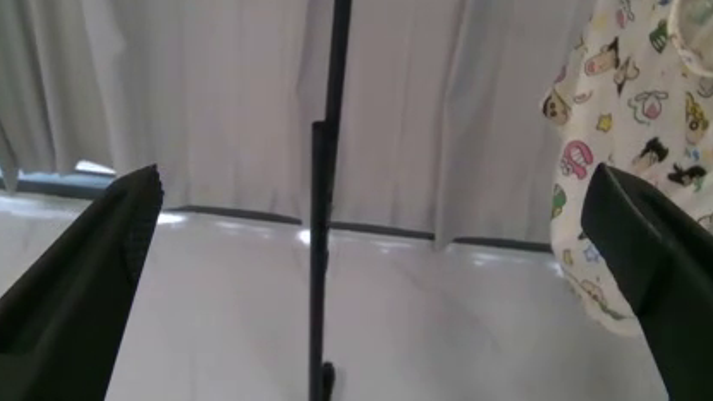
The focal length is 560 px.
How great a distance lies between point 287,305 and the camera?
1485 mm

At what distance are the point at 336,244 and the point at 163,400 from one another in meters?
0.69

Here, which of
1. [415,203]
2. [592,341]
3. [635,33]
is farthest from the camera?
[415,203]

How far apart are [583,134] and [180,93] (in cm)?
117.3

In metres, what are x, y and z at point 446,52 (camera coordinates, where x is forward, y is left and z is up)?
(1.485, -0.237, 0.393)

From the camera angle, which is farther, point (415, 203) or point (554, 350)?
point (415, 203)

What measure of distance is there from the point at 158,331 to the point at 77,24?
0.83 m

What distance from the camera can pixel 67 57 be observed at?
4.880 feet

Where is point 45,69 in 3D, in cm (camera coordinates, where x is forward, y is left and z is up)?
(147.2, 85.1, 35.9)

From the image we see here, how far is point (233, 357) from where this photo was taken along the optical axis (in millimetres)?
1330

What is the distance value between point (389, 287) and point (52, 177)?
1.11m

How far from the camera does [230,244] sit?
65.20 inches

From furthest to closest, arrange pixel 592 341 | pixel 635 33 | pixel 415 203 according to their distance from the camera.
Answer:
1. pixel 415 203
2. pixel 592 341
3. pixel 635 33

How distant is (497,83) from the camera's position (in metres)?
1.53

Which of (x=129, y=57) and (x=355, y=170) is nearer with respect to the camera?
(x=129, y=57)

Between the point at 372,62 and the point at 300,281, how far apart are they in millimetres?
636

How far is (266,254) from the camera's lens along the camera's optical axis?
164.2cm

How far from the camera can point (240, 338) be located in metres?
1.38

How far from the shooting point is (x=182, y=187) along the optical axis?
1.72m

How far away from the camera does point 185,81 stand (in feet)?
5.10

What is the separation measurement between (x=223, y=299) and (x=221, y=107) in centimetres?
55.2

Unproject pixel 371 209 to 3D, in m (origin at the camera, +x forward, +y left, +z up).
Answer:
(1.757, -0.044, -0.030)

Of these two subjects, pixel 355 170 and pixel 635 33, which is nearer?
pixel 635 33
